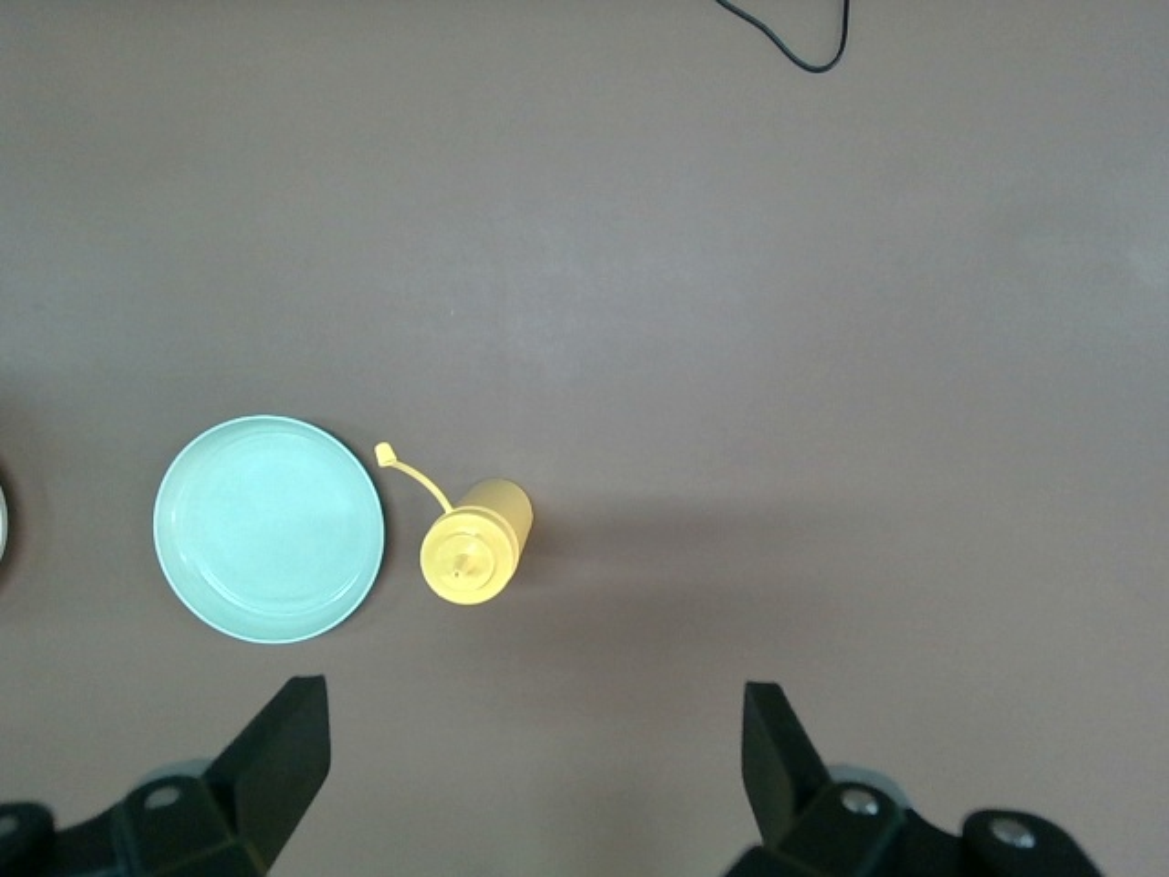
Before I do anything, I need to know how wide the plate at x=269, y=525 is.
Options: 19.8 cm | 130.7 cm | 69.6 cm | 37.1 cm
19.8 cm
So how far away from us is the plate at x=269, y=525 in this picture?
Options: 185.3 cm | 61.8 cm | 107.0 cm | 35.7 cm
61.8 cm
